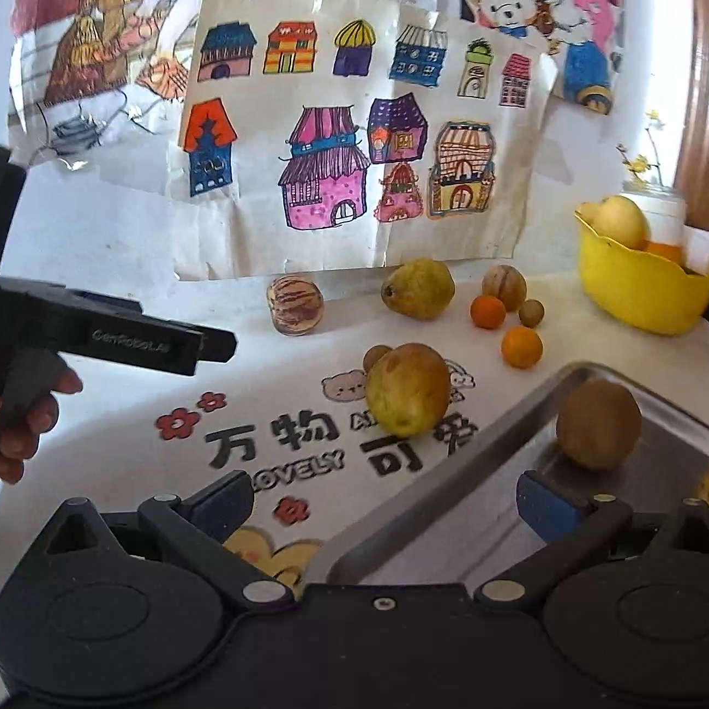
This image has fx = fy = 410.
**To pick up the striped fruit at (296, 306), how wide is it across?**
About 4.4 cm

**closest to cam between the yellow bowl and the metal tray?**
The metal tray

**The striped fruit at (296, 306) or the brown fruit at (599, 417): which one is farther away from the camera?**
The striped fruit

